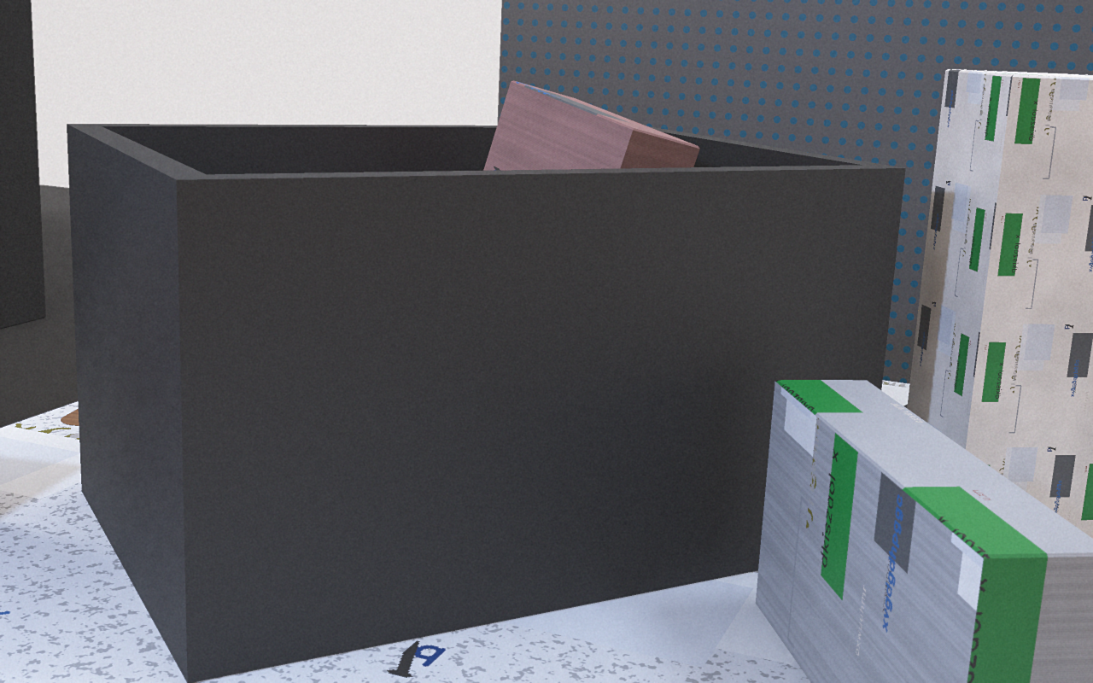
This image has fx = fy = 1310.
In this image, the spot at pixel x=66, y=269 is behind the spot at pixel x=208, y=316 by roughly 412 centimetres.
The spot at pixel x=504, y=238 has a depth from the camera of 46 centimetres.
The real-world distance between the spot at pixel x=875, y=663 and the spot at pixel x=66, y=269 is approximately 451 centimetres.
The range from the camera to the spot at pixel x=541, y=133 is 57 centimetres.
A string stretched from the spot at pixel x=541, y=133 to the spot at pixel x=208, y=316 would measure 20 centimetres.
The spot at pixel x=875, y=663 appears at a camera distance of 41 centimetres.
